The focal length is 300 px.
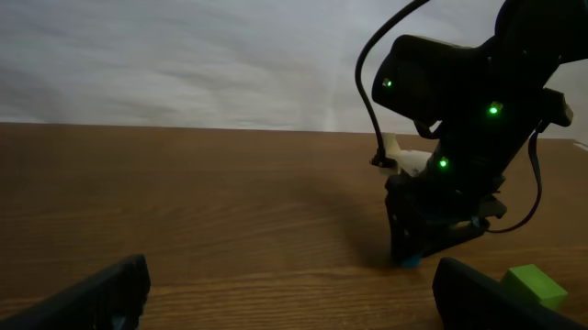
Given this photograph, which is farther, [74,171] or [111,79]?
[111,79]

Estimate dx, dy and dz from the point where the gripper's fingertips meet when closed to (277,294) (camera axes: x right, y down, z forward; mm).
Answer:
(-10, 92, 198)

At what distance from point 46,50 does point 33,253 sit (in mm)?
372

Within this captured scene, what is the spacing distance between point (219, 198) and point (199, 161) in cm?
10.9

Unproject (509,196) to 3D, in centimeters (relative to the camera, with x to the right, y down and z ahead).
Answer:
(40.0, 5.6, 53.1)

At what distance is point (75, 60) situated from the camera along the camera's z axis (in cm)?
51.1

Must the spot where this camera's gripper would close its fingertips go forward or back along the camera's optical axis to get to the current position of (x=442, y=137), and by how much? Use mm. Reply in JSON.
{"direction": "forward", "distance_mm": 161}

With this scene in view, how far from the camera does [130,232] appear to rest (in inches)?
13.48

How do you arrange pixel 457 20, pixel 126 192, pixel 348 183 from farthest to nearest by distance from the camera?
pixel 457 20
pixel 348 183
pixel 126 192

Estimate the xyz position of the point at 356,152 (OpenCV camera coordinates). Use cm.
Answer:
(14.3, -2.7, 61.4)

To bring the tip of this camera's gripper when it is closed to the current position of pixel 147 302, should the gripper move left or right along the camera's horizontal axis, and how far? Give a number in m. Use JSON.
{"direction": "left", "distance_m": 0.128}

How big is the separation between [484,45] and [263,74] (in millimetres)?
434

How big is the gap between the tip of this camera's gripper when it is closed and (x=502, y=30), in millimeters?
220

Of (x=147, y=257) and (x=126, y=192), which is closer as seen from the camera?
(x=147, y=257)

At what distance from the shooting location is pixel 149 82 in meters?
0.555

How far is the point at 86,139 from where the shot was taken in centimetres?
52.0

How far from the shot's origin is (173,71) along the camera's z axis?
0.555m

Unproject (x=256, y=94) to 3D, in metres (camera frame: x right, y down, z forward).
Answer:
(-0.063, -0.146, 0.612)

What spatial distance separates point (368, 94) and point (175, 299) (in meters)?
0.561

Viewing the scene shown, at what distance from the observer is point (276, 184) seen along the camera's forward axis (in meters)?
0.470

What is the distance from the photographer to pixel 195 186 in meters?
0.438

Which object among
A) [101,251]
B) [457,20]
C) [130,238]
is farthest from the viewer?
[457,20]

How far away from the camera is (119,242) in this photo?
328mm

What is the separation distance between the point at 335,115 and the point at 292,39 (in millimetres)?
191

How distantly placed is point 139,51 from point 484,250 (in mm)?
627

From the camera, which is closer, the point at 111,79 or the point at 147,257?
the point at 147,257

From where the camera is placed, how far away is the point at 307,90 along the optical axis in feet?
2.065
